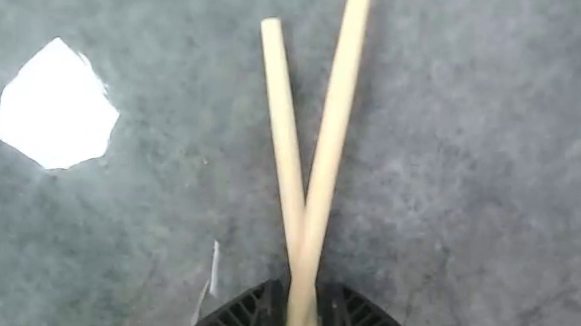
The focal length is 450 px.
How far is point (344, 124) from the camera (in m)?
0.104
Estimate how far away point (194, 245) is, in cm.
11.4
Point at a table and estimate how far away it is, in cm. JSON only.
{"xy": [512, 182], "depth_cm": 11.1}
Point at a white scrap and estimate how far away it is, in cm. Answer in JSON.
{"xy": [56, 105], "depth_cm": 10.5}
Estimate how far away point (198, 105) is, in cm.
10.5
